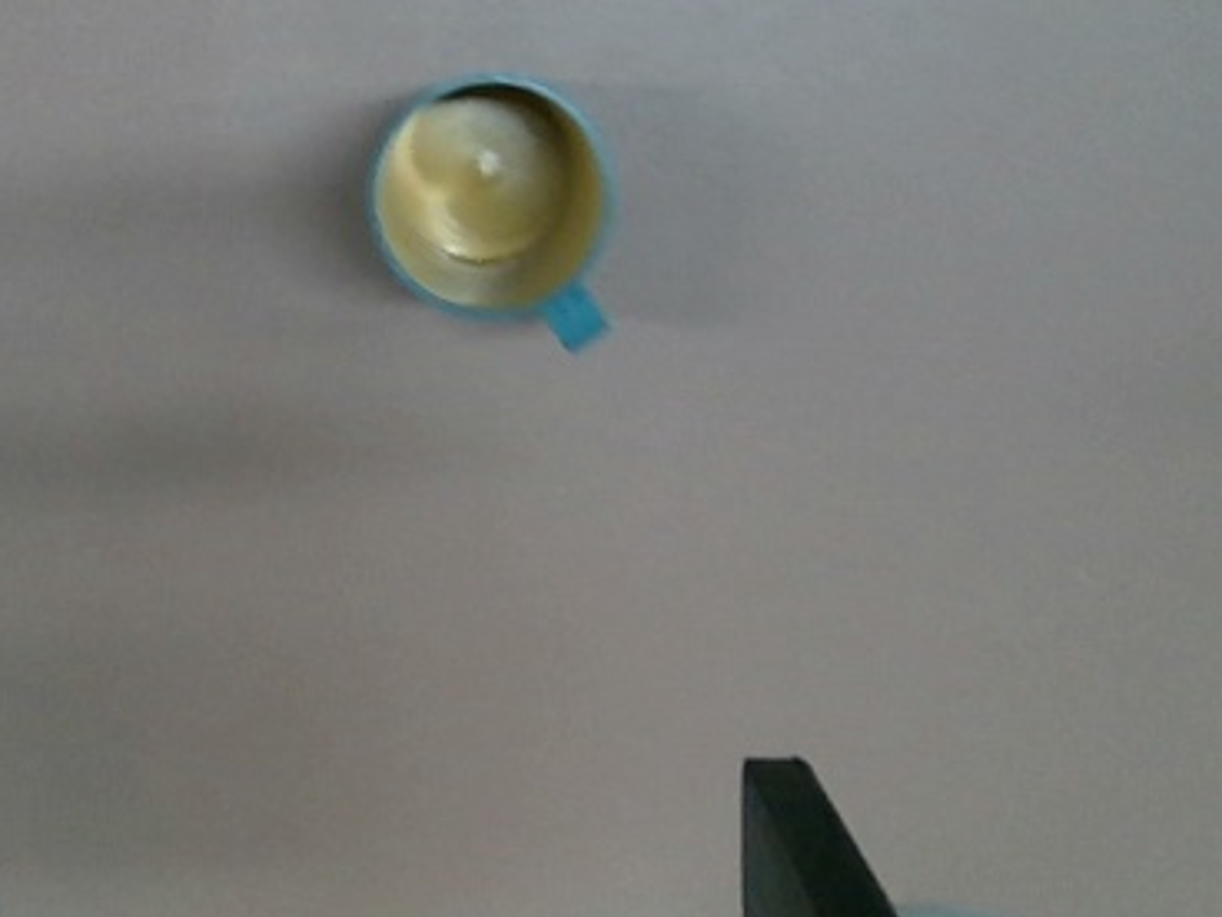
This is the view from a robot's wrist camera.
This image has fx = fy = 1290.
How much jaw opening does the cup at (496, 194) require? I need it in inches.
3.8
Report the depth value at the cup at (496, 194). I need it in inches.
20.9
